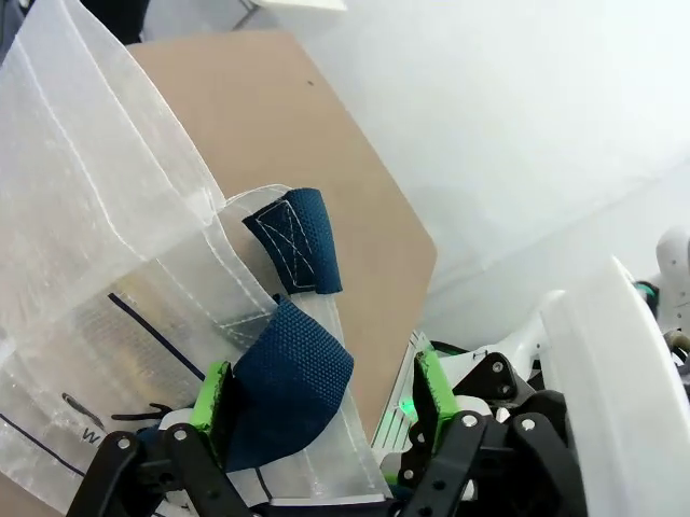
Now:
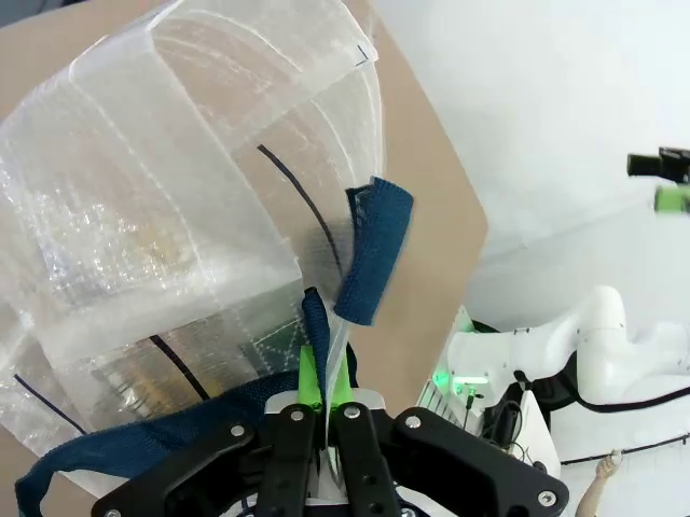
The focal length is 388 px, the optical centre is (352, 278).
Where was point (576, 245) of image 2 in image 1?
[532, 262]
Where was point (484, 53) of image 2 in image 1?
[421, 88]
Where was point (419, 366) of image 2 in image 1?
[379, 391]
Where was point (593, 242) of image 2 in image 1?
[549, 257]
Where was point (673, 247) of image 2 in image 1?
[629, 248]
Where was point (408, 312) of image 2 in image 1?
[361, 341]
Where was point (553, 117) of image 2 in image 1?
[494, 142]
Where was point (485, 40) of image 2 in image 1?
[421, 75]
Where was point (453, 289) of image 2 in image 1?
[406, 315]
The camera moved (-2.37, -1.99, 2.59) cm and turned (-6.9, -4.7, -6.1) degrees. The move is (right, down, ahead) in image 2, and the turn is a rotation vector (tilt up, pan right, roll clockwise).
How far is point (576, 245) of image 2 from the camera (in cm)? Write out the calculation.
Same point in image 1: (532, 262)
Lens distortion: too large to triangulate
Estimated depth ≈ 132.4 cm
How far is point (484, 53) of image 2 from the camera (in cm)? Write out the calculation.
Same point in image 1: (421, 88)
Lens distortion: too large to triangulate
Estimated depth ≈ 100.3 cm
